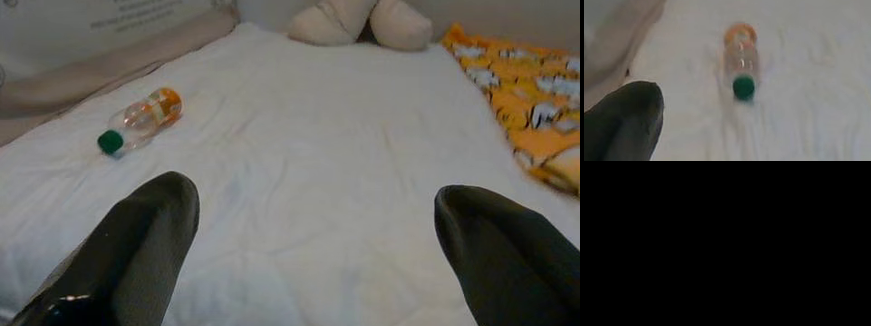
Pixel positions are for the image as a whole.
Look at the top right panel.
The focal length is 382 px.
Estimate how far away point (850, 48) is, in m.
0.65
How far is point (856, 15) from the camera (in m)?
0.77
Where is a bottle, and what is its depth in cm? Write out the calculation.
Pixel: (742, 59)
Edges: (724, 62), (758, 62)
Apparent span = 758 - 724 = 34 px
Actual span ≈ 5.3 cm
Distance = focal length * actual span / apparent span = 382 * 5.3 / 34 = 59.5 cm
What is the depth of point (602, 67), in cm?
57.9
